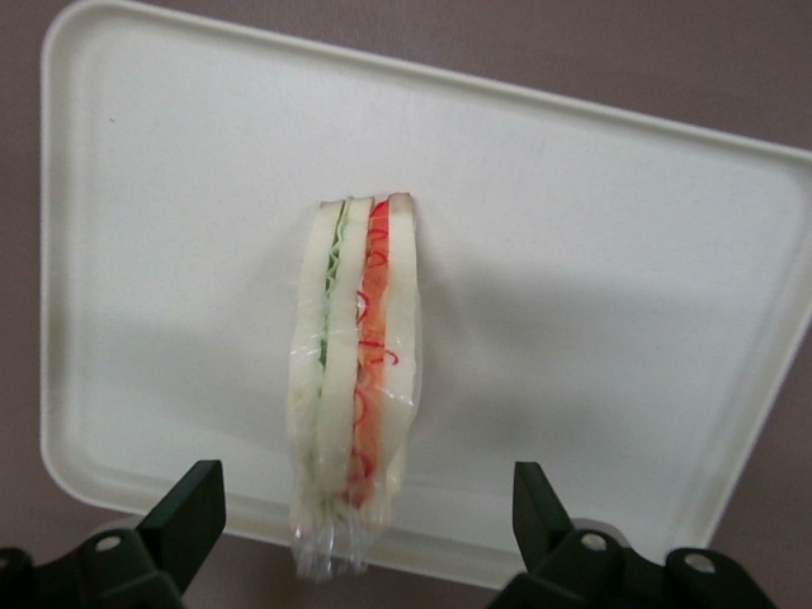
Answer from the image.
If I'm looking through this camera, how far away is the sandwich at x=354, y=388? No need to be exact. Say it as you would aloud. Answer: seventeen centimetres
how much further does the gripper need to advance to be level with the tray at x=610, y=254
No need to be exact. Say it as you would aloud. Answer: nine centimetres
The gripper should point straight at the tray at x=610, y=254. How far must it move in each in-plane direction? No need to be exact. Say it as you would aloud. Answer: right eleven centimetres, up seven centimetres
Looking through the gripper camera, what's the vertical distance between the gripper's aim line and the sandwich at x=354, y=388? No need to be exact. Say it as you would aloud. Answer: up two centimetres
